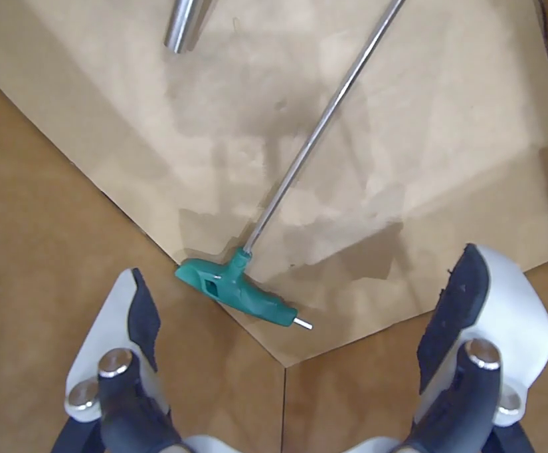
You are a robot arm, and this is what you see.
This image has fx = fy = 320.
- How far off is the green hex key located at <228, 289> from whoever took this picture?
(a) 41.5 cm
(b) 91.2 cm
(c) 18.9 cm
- c
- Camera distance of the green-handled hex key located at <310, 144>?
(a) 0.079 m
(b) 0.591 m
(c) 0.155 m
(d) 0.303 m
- c
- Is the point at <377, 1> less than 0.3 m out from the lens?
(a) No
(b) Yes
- b
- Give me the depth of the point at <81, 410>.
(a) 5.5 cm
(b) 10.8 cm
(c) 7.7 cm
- c
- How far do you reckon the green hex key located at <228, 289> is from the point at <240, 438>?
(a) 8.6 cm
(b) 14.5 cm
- a
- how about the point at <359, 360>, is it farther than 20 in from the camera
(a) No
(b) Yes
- a
